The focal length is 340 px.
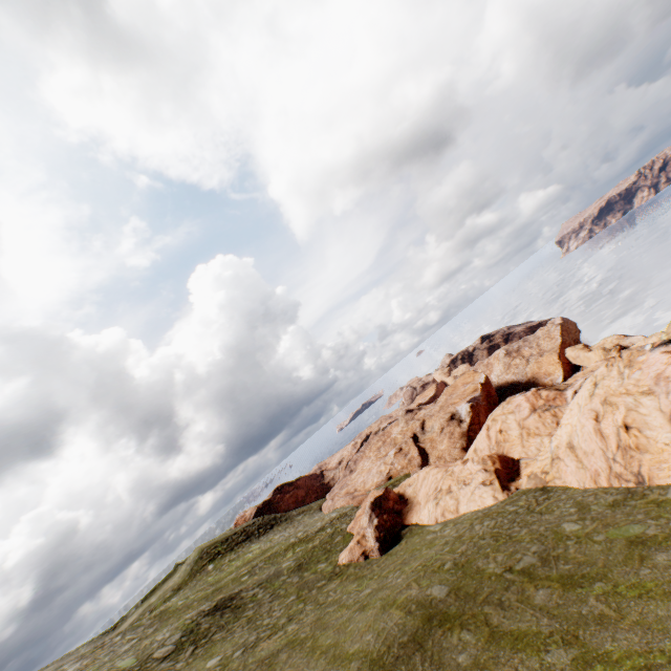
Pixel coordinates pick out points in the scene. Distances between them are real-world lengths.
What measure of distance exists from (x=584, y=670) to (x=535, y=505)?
12.2 metres

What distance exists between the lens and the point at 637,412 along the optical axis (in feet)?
59.2

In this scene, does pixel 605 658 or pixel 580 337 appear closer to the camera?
pixel 605 658

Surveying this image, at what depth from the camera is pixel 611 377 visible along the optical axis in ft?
66.4

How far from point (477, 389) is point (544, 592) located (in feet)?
157

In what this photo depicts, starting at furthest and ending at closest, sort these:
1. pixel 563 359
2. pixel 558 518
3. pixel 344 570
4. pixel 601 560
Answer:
pixel 563 359, pixel 344 570, pixel 558 518, pixel 601 560

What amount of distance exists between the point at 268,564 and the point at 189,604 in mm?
9077

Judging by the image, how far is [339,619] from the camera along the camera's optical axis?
18.2 m

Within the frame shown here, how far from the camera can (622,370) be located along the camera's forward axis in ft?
65.5

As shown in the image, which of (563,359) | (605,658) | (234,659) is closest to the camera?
(605,658)

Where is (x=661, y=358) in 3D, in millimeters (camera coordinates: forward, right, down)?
(18422, 17875, 1238)

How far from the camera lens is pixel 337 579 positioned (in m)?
25.8

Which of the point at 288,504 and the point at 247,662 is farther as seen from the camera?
the point at 288,504

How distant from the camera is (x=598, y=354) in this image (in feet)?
176

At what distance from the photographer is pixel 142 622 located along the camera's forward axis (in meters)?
35.8

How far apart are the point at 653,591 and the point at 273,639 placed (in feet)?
63.2

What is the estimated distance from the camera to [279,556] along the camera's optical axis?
127 feet

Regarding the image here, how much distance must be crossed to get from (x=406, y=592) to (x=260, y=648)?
9.90 meters

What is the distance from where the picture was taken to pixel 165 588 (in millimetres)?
56625

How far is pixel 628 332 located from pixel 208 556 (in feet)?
276

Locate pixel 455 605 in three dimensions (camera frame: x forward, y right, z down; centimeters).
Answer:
(1397, 500, 1124)

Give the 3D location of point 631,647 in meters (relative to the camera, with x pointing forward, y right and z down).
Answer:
(9.19, 8.11, 8.54)

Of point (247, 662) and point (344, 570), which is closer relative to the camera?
point (247, 662)
